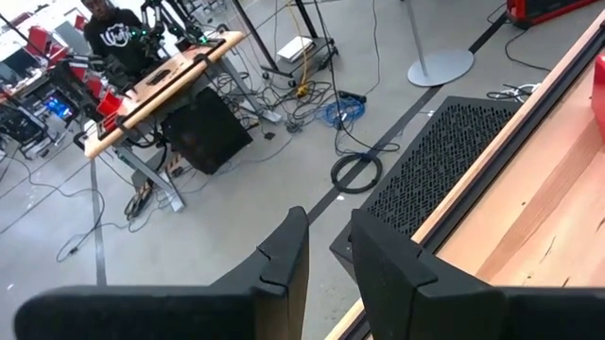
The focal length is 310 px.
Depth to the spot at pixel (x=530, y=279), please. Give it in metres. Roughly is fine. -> It's roughly 0.35m from the lens.
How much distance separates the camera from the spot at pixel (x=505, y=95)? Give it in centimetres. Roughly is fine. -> Looks like 160cm.
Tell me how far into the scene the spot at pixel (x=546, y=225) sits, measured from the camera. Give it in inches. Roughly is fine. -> Around 15in.
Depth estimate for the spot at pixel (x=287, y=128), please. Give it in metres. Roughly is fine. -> I'd say 2.35m.
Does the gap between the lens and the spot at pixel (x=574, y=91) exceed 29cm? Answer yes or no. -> Yes
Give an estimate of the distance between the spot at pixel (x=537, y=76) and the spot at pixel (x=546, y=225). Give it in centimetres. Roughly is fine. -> Close to 161cm.
